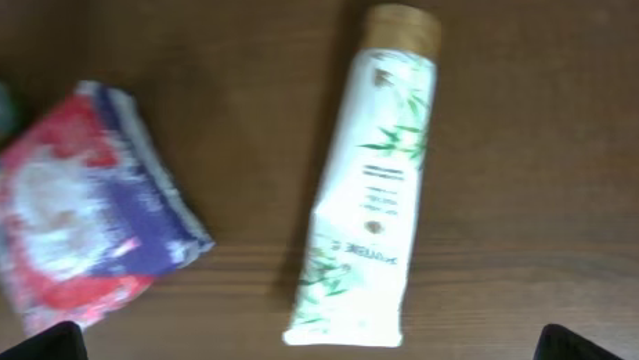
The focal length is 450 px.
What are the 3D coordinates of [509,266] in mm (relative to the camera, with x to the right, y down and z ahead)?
(121, 55, 288)

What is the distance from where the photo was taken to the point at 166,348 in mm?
322

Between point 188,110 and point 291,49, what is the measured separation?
8.8 centimetres

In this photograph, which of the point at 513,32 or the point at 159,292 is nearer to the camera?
the point at 513,32

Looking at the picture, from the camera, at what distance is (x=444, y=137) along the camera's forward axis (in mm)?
299

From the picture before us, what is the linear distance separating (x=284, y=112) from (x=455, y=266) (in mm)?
155

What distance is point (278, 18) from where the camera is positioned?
1.061 ft

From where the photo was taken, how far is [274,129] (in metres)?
0.318

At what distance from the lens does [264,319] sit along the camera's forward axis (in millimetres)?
311

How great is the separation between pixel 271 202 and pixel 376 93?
10.8 cm

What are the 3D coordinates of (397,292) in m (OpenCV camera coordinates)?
(0.047, 0.068, 0.270)

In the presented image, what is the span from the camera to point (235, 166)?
32.1 centimetres

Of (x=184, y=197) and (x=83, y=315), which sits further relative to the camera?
(x=184, y=197)

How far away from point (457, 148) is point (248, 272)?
165 mm

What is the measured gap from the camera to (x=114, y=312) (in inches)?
12.99

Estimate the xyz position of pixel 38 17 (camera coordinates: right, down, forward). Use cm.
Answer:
(-22.9, -13.3, 35.7)

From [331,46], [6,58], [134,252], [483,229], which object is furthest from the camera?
[6,58]

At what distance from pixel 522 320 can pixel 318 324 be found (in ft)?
0.422

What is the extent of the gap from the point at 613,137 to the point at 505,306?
12.5cm

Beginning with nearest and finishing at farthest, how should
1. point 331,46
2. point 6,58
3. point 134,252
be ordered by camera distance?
point 134,252 → point 331,46 → point 6,58

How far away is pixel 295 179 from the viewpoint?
1.029 feet

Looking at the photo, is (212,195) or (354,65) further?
(212,195)

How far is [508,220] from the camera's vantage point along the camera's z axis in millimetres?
290
